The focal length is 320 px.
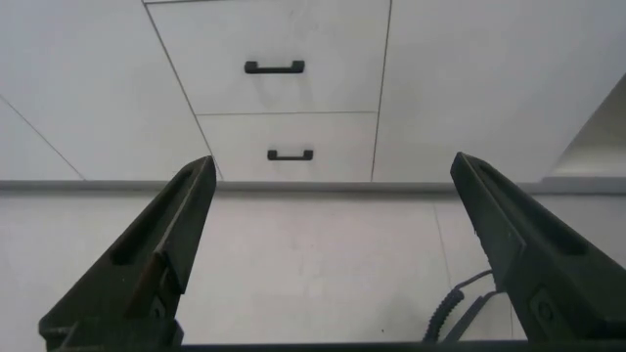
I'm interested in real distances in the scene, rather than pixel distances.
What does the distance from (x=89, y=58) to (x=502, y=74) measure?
0.745 m

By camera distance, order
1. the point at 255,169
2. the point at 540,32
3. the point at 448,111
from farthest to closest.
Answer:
the point at 255,169 > the point at 448,111 > the point at 540,32

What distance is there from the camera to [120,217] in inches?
35.97

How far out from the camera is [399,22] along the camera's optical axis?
0.500 metres

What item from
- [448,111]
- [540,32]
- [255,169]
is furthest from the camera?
[255,169]

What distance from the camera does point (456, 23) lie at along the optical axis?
0.496m

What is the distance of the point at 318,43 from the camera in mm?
534

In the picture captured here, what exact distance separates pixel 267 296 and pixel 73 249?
1.833 feet

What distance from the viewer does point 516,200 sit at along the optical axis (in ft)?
0.297

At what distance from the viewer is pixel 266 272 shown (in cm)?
79.2

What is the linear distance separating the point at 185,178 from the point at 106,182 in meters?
0.986

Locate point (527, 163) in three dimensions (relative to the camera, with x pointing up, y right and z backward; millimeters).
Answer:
(33, 509, -746)

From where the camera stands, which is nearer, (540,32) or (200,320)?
(540,32)

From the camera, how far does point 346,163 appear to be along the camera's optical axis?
765 mm

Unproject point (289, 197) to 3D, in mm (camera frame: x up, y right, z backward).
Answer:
(-54, -65, -920)

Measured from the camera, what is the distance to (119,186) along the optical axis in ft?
3.119

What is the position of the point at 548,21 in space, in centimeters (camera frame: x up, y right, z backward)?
(24.1, 36.3, -48.5)

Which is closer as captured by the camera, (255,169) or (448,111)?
(448,111)

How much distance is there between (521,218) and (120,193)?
1.089m

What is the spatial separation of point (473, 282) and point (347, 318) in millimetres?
309

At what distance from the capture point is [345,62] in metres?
0.558

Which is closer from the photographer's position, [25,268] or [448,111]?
[448,111]

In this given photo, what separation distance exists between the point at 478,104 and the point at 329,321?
55.3 centimetres
